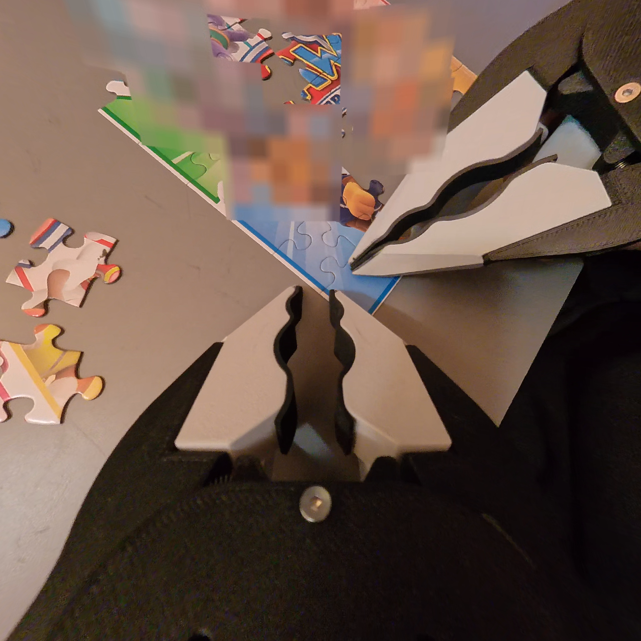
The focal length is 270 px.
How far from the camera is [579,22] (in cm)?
9.5

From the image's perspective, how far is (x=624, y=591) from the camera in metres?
0.133

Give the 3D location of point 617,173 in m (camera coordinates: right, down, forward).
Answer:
(0.101, -0.050, 0.091)

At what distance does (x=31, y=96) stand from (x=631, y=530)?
1.295ft

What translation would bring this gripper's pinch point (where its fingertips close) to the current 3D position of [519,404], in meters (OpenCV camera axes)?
(0.151, 0.078, 0.051)

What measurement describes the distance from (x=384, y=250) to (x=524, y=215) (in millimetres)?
56

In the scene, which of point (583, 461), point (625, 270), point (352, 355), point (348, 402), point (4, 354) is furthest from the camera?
point (625, 270)

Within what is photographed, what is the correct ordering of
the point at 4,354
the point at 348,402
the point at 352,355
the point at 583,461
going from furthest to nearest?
the point at 583,461 > the point at 4,354 > the point at 352,355 > the point at 348,402

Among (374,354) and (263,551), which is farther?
(374,354)

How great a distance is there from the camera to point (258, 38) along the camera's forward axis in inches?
7.36

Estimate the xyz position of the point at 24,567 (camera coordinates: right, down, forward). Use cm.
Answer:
(-11.8, 9.8, 10.7)

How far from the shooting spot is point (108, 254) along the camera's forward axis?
139 millimetres

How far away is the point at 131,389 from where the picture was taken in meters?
0.128

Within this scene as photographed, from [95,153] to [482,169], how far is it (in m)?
0.199

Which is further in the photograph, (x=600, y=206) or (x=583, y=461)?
(x=583, y=461)

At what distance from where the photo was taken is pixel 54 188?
0.464 feet

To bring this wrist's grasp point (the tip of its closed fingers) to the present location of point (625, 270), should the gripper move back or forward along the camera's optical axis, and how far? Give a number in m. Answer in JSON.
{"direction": "forward", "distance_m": 0.044}

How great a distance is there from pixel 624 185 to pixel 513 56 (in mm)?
66

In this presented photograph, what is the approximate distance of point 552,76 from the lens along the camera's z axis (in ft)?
0.327

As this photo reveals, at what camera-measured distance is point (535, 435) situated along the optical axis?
195 millimetres

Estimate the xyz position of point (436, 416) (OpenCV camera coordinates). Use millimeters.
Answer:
(31, 25, 71)

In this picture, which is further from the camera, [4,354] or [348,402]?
[4,354]

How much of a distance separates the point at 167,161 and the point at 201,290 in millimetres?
81

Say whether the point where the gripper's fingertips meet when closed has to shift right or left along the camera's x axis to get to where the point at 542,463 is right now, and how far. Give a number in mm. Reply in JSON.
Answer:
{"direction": "right", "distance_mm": 153}

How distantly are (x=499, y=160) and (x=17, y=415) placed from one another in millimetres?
232

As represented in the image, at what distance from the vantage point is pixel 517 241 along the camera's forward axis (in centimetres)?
10.6

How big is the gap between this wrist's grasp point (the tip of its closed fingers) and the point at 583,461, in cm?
19.5
